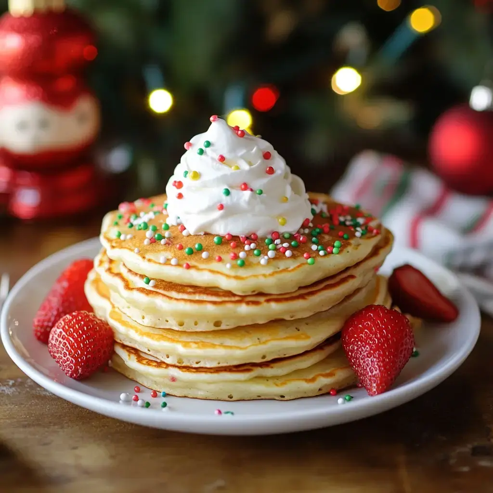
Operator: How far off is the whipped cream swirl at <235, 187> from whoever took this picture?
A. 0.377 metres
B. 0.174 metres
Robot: A
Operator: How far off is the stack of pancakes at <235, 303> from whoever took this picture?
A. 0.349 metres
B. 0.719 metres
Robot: A
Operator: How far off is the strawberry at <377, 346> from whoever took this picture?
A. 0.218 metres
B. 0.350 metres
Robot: B
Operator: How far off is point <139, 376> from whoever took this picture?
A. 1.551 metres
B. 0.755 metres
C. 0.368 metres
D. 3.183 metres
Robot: C
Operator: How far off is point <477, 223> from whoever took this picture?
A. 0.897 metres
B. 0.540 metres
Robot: B
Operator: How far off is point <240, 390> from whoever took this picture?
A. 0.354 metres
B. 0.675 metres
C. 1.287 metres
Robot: A
